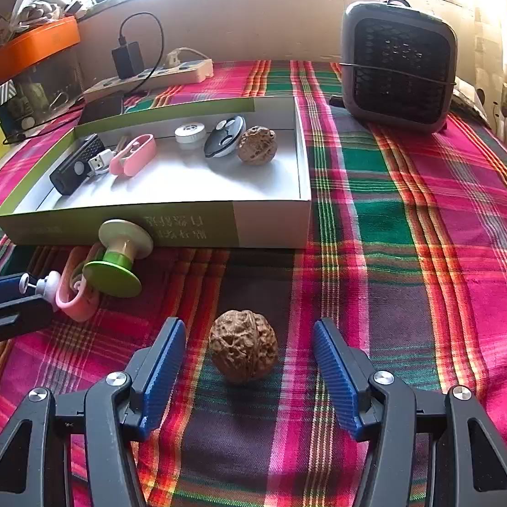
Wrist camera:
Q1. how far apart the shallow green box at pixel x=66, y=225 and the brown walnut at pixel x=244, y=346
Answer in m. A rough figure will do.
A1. 0.14m.

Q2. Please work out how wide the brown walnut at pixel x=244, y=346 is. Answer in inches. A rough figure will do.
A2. 1in.

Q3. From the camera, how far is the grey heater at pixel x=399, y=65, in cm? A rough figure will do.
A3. 19cm.

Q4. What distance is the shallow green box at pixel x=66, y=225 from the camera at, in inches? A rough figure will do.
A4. 6in.

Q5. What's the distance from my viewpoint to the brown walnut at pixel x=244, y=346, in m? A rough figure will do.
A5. 0.10m.

